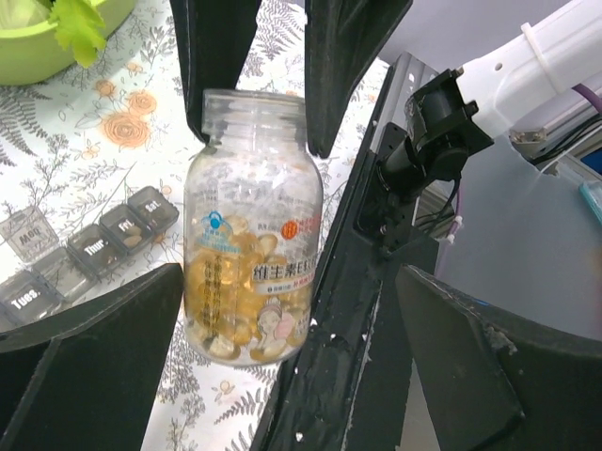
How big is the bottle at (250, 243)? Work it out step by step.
Physical size ≈ 9.1 cm
Edge pixels: (244, 364), (259, 92)
Size in the image = √((259 - 244)² + (364 - 92)²) = 272 px
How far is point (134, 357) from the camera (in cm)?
10.6
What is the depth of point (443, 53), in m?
0.619
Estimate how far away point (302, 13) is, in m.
0.573
